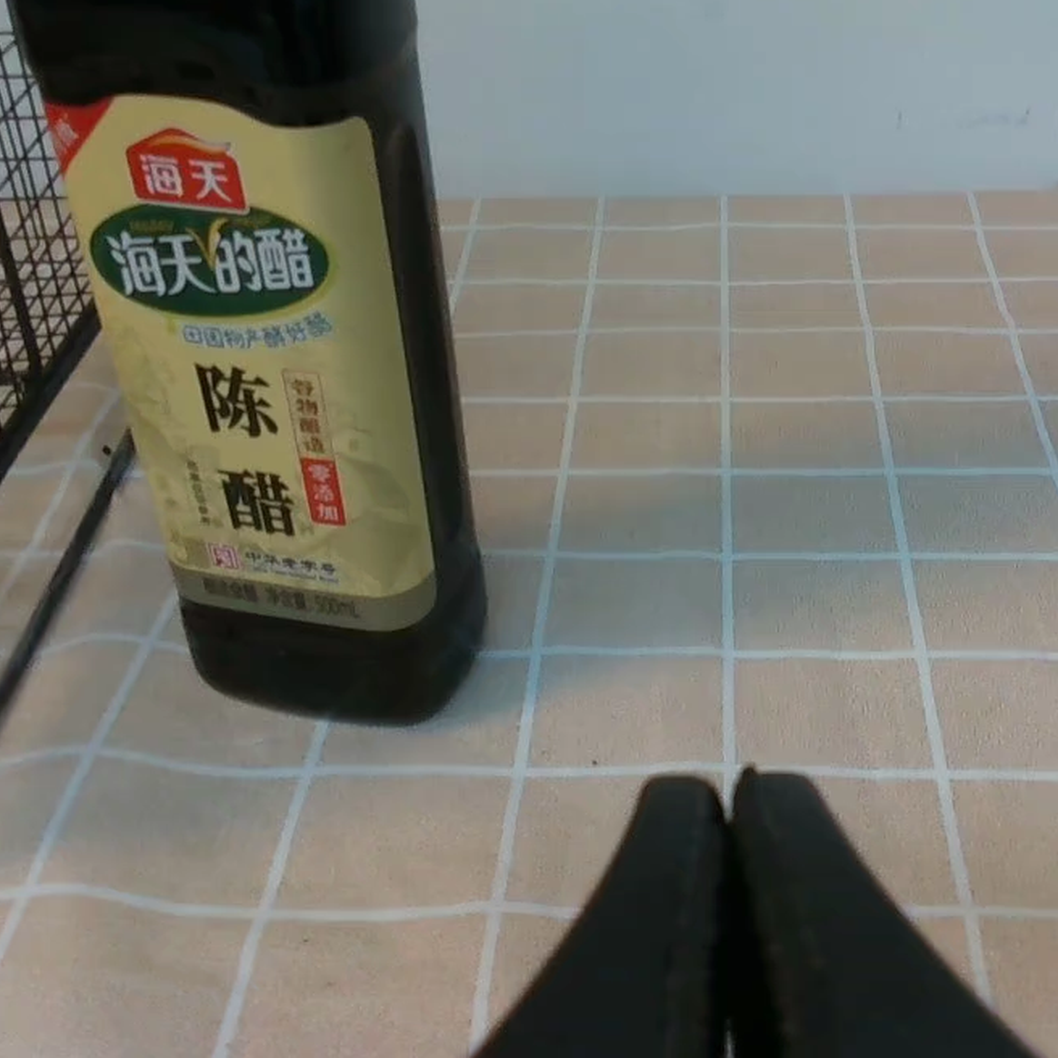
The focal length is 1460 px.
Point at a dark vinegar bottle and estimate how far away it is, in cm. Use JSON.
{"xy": [208, 7], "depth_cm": 22.6}
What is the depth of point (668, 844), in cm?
10.1
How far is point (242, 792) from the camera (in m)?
0.33
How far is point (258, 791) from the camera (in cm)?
32.9
